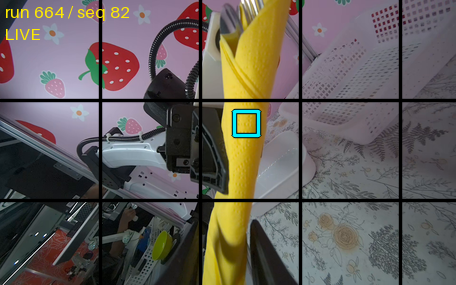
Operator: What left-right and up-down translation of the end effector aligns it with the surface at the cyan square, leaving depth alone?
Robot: 0.4 inches right, then 2.4 inches up.
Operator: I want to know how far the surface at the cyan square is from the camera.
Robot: 2.8 inches.
